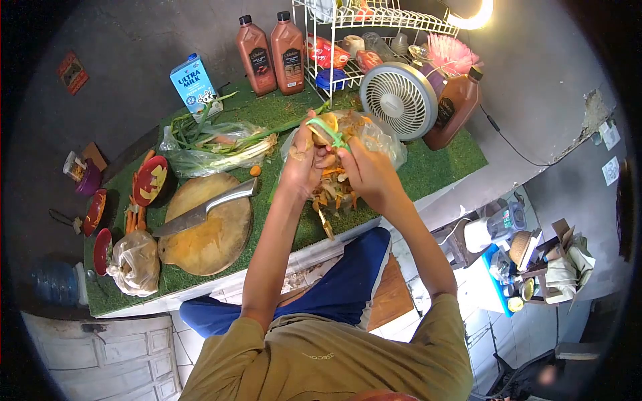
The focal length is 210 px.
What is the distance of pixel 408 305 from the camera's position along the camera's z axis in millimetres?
1010

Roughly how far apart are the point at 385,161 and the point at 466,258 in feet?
3.337

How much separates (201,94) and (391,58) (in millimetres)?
562

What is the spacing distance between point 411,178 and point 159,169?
0.669m

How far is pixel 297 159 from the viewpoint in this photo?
0.946ft

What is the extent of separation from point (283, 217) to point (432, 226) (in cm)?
102.2

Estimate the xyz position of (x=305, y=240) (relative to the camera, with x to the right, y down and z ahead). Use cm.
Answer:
(-2.7, 6.3, 40.4)

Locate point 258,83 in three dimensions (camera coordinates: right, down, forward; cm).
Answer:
(-17.1, -35.6, 48.6)

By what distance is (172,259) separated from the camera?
37.1cm

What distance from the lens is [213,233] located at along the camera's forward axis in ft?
1.268

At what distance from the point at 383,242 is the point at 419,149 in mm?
322

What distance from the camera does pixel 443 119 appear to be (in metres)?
0.380

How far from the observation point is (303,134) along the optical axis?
28.5cm

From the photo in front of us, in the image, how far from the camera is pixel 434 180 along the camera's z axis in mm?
450

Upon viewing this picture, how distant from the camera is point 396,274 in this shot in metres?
1.058

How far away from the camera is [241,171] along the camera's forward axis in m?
0.458

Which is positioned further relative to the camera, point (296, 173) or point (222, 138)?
point (222, 138)

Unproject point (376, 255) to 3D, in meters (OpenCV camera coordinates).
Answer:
(0.184, 0.150, 0.627)

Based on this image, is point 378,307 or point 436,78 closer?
point 436,78

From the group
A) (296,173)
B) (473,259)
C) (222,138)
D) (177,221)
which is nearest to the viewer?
(296,173)

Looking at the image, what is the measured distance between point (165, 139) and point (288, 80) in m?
0.365

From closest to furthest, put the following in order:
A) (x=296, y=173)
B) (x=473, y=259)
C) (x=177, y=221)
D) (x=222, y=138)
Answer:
(x=296, y=173) < (x=177, y=221) < (x=222, y=138) < (x=473, y=259)
